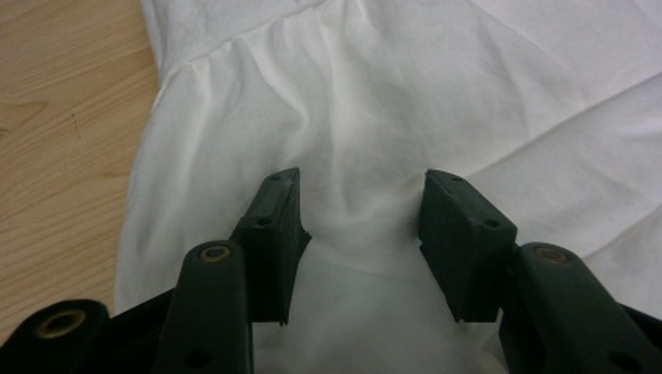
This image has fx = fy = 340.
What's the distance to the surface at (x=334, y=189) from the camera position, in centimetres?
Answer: 10.8 cm
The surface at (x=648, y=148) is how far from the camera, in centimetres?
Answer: 11.2 cm
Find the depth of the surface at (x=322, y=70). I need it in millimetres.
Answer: 134 mm
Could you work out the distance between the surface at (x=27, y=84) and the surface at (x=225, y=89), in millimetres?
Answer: 104 mm
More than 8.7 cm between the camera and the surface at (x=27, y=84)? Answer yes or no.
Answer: yes
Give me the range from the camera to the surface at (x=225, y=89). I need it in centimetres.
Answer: 13.2 cm
